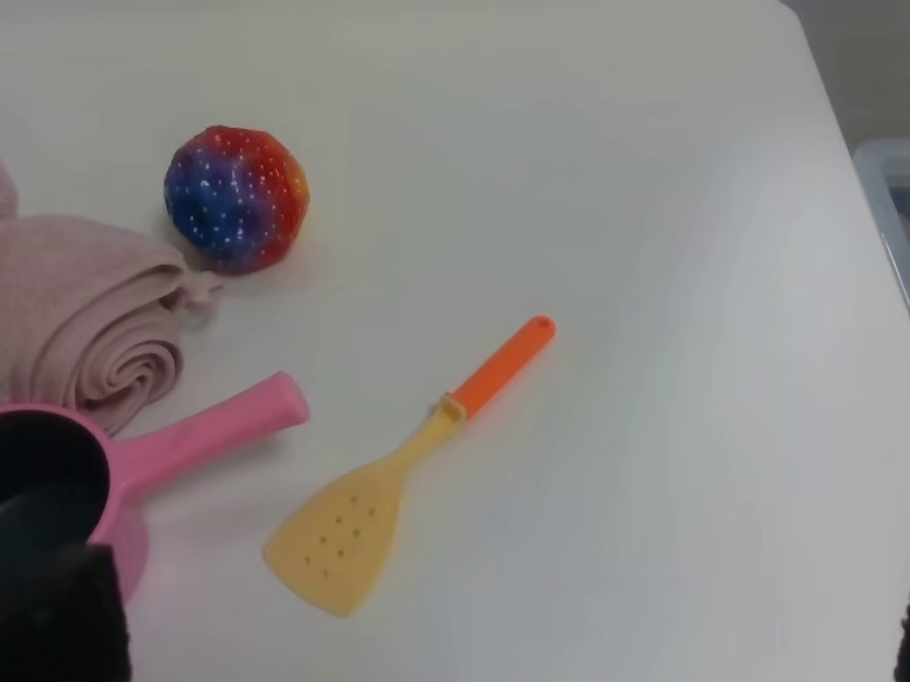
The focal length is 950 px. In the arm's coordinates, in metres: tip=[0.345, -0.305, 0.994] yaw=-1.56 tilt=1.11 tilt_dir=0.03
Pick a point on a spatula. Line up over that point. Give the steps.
Spatula: at (396, 475)
Spot straight below the gripper: below the picture
Offset right in the picture ~ -0.047 m
Offset up in the picture ~ 0.185 m
Picture right, in the arm's axes = (cos(yaw), sin(yaw)) = (cos(-1.56), sin(-1.56)) = (0.011, -1.000)
Picture up, in the arm's axes = (-sin(yaw), cos(yaw)) = (1.000, 0.011)
Move = offset right * picture right + offset up * picture up = -0.047 * (0.011, -1.000) + 0.185 * (1.000, 0.011) = (0.184, 0.049) m
New position = tip + move = (0.345, -0.305) + (0.184, 0.049) = (0.529, -0.256) m
Length of the move = sqrt(0.184**2 + 0.049**2) = 0.190 m
Lined up before the move (within 0.02 m)? 0.190 >= 0.02, so no
